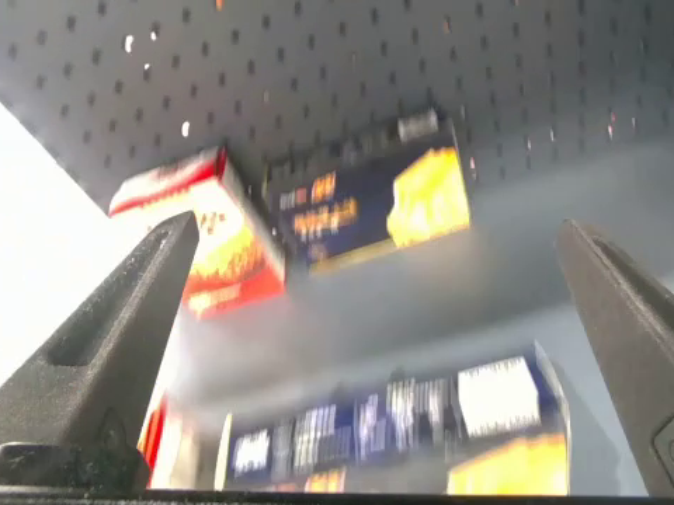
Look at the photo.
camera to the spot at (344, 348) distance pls 39.0 centimeters.
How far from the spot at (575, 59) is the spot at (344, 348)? Just about 27.8 centimeters.
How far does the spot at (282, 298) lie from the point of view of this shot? I'd say 45.1 centimeters.
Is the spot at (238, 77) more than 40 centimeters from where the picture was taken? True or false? False.
